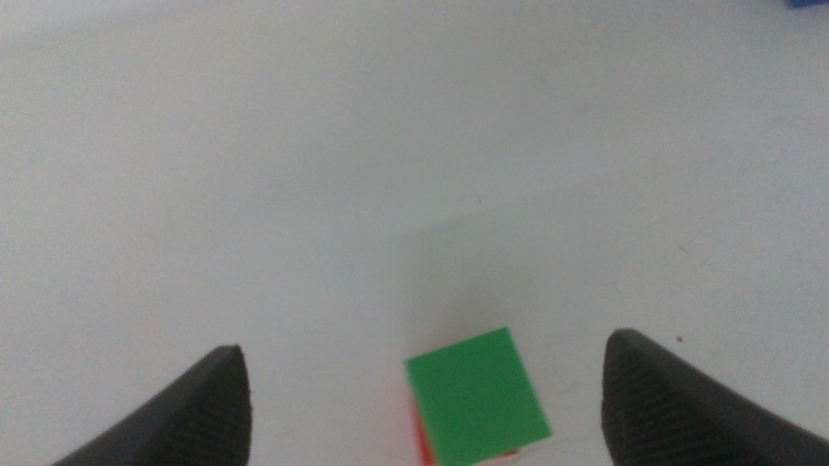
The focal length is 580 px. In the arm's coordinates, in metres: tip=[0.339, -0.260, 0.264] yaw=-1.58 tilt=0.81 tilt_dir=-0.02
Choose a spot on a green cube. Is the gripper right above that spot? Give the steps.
Green cube: at (478, 396)
Spot straight below the gripper: (432, 437)
Gap right in the picture ≈ 0.019 m
Gap up in the picture ≈ 0.014 m
Picture right, in the arm's axes = (cos(yaw), sin(yaw)) = (cos(-1.58), sin(-1.58)) = (-0.009, -1.000)
Picture up, in the arm's axes = (-sin(yaw), cos(yaw)) = (1.000, -0.009)
Move = gap right · picture right + gap up · picture up = 0.019 · (-0.009, -1.000) + 0.014 · (1.000, -0.009) = (0.014, -0.019) m
New position = tip + move = (0.339, -0.260) + (0.014, -0.019) = (0.353, -0.279) m
Distance to move = √(0.014² + (-0.019)²) = 0.024 m
Lined up (within 0.02 m)? 0.024 ≥ 0.02, so no
